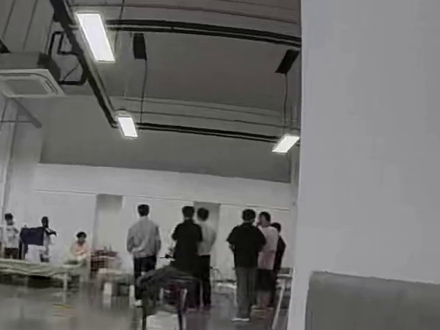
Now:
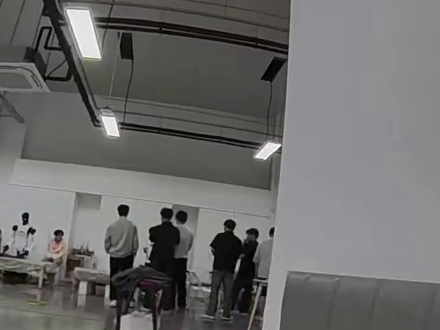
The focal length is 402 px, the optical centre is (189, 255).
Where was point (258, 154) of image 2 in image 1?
[276, 148]
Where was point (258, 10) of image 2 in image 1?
[269, 3]
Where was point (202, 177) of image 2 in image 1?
[222, 173]
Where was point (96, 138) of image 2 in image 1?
[113, 139]
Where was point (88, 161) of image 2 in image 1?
[107, 162]
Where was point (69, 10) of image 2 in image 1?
[79, 14]
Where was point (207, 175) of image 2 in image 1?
[227, 171]
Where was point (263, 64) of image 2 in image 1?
[277, 57]
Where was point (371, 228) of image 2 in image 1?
[392, 228]
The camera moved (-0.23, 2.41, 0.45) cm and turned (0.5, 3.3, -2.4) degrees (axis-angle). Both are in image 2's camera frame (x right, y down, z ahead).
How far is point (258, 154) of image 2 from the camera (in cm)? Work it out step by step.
Same point in image 1: (276, 148)
Lens distortion: small
With the camera's turn undone = (276, 148) rotated by (-0.5, -3.3, 2.4) degrees = (256, 156)
Shift in x = 256 − 258 = -2 px, too small to triangulate
Depth by eye ≈ 792.3 cm
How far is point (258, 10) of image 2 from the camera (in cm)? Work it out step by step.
Same point in image 1: (269, 3)
Lens distortion: too large to triangulate
Depth by eye ≈ 573.8 cm
